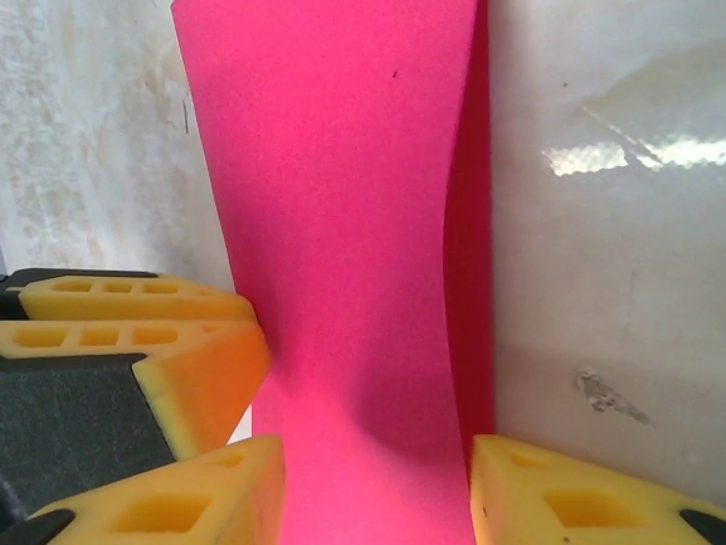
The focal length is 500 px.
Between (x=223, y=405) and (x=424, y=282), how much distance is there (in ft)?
0.181

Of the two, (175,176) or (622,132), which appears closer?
(622,132)

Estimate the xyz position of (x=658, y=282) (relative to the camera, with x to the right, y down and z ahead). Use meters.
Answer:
(0.042, 0.001, 0.068)

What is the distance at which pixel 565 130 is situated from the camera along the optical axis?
73 millimetres

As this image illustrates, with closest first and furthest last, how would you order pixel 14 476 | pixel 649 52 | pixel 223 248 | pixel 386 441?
pixel 649 52 → pixel 14 476 → pixel 386 441 → pixel 223 248

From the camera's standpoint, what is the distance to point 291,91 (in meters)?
0.114

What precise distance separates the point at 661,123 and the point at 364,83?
0.180ft

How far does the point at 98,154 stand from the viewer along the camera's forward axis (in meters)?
0.227

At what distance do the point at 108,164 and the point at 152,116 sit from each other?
0.057 meters

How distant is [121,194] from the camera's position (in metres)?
0.215

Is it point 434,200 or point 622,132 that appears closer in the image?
point 622,132

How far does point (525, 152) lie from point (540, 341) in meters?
0.032

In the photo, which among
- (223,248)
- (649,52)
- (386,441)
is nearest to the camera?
(649,52)

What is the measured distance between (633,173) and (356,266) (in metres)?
0.059

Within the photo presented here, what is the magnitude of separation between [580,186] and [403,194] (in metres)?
0.034

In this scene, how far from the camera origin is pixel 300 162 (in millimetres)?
117

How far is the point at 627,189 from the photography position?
0.069 metres

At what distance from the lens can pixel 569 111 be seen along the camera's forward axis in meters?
0.072

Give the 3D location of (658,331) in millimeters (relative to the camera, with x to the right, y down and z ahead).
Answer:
(42, 8, 69)

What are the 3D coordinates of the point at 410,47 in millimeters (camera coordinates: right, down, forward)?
(9, -41, 89)

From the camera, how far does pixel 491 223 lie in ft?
0.281

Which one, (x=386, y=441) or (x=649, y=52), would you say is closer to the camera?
(x=649, y=52)

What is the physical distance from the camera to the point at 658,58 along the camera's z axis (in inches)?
2.46
